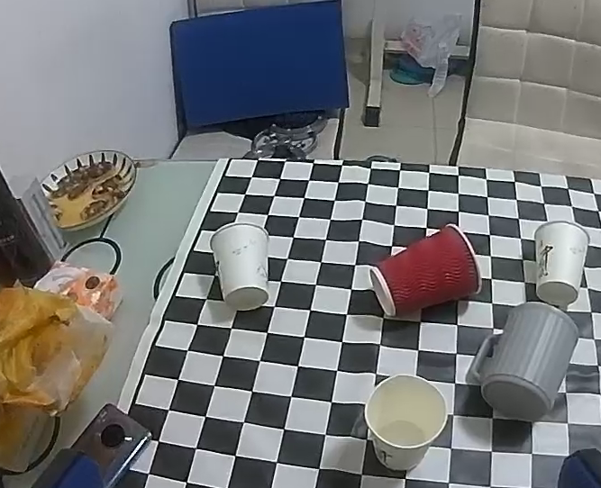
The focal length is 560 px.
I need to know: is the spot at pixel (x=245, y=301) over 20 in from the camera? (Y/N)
Y
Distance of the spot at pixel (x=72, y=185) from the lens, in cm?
85.8 cm
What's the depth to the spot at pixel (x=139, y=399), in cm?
59.6 cm
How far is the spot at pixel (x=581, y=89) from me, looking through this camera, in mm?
1286 mm
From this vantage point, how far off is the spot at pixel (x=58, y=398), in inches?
18.5 in
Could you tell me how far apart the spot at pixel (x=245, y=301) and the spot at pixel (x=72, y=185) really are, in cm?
40.6 cm
